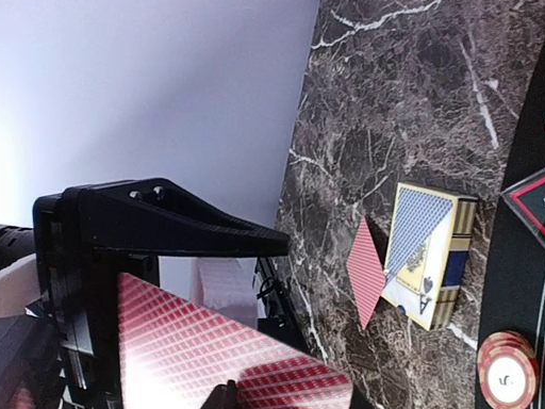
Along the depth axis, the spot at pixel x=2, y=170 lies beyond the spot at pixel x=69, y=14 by 73 millimetres.
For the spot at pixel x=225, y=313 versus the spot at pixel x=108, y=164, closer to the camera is the spot at pixel x=225, y=313.
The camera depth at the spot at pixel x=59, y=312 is 129 millimetres.
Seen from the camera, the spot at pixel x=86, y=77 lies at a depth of 482 millimetres.
